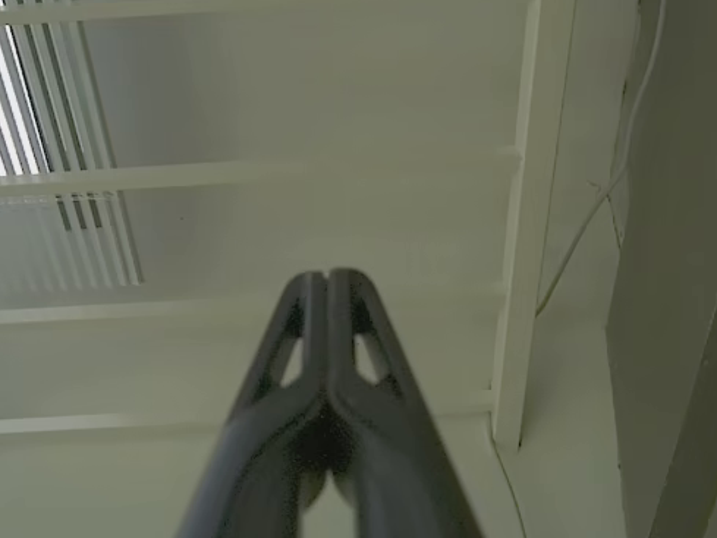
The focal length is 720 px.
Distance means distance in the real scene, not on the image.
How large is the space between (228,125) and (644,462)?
0.734 m

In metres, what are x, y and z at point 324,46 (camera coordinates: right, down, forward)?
(-0.046, -0.305, 0.961)

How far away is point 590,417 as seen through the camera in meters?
1.079

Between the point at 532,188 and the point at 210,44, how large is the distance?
47.0cm

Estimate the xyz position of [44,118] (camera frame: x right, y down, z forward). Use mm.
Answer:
(-395, -190, 862)

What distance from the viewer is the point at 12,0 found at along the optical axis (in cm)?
75.2

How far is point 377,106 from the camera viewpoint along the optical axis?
1.015 m

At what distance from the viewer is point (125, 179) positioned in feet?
2.596

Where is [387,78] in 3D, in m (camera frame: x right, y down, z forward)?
(0.041, -0.267, 0.994)

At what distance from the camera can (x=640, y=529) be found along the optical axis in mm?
1010

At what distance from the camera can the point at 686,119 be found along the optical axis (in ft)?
2.624

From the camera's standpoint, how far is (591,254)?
41.92 inches

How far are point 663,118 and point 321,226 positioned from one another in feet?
1.604

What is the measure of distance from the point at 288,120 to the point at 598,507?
27.93 inches

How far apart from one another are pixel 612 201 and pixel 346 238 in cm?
38.5

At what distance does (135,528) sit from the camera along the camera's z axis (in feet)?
3.359

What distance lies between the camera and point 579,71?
3.143 feet

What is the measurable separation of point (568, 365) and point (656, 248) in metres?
0.256
